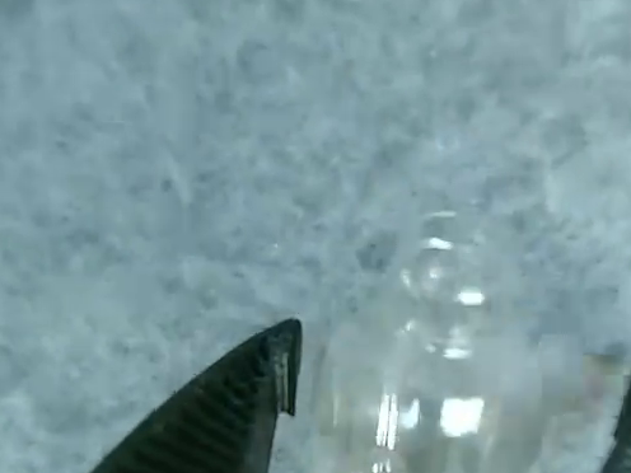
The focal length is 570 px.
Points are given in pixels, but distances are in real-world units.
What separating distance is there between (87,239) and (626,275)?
0.345ft

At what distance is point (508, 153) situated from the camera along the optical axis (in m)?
0.099

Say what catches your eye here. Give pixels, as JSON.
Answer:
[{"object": "clear plastic bottle", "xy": [440, 404]}, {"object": "uncapped clear bottle", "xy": [434, 349]}]

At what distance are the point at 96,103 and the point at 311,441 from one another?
0.085 m

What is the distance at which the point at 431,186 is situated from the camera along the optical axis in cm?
10.3

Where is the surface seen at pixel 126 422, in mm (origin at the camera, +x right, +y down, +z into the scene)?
(-44, 44, 139)

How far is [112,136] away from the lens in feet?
0.349

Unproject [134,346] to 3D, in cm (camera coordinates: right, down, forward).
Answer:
(-3.9, 2.4, 12.8)

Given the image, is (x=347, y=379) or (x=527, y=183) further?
(x=347, y=379)

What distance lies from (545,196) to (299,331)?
0.055 m

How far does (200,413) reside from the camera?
0.095 metres

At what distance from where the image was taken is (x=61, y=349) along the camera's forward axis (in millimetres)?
131

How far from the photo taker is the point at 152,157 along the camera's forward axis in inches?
4.22

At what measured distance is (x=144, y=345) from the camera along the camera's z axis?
0.419 ft

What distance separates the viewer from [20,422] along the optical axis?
0.143 m

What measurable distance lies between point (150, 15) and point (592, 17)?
7.1cm

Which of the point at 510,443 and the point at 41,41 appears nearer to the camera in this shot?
the point at 41,41
